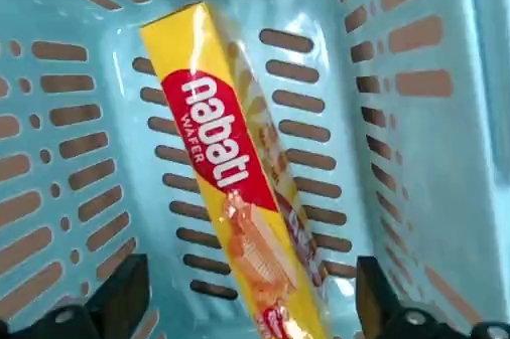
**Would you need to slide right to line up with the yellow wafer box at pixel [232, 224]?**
No

